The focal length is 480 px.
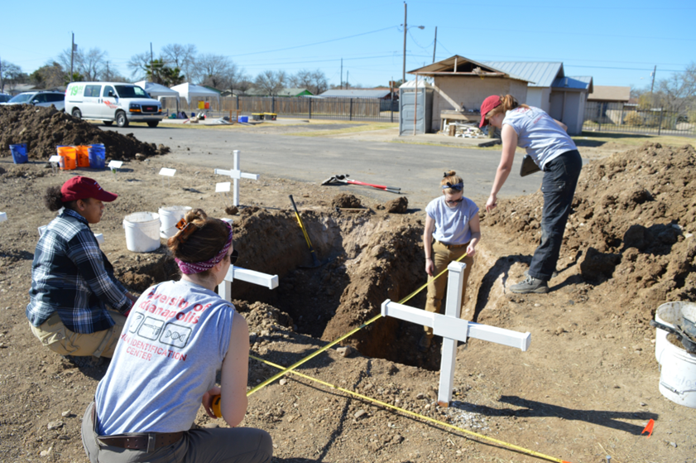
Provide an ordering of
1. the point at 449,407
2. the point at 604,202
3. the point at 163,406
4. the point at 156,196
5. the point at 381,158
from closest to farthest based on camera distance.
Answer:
the point at 163,406 → the point at 449,407 → the point at 604,202 → the point at 156,196 → the point at 381,158

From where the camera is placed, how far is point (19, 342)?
3961mm

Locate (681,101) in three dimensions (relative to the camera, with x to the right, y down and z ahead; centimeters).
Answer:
(3487, -1359, 5028)

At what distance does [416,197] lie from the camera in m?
9.27

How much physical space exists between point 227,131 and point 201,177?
14.2 m

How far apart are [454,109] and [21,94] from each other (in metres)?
22.4

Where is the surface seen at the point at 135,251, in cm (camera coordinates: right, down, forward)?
(-263, 25, 595)

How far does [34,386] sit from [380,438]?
2.49 m

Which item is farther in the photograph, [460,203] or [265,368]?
[460,203]

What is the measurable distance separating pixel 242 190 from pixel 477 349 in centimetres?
641

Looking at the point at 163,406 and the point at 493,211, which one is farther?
the point at 493,211

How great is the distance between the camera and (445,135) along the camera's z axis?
22469 mm

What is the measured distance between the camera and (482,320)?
4.89m

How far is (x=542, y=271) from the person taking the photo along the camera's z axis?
5066mm

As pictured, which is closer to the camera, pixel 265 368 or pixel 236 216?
pixel 265 368

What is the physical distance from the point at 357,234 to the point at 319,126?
22.9m

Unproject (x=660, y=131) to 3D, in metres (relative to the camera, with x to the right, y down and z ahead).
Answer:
(20.38, -6.54, 31.41)

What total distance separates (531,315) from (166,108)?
1606 inches

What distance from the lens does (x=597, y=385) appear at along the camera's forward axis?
11.8ft

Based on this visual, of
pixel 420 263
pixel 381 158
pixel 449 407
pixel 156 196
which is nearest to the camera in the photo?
pixel 449 407

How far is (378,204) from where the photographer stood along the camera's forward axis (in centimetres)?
827

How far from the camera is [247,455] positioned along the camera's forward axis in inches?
83.4

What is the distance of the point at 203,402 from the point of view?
2.07 meters
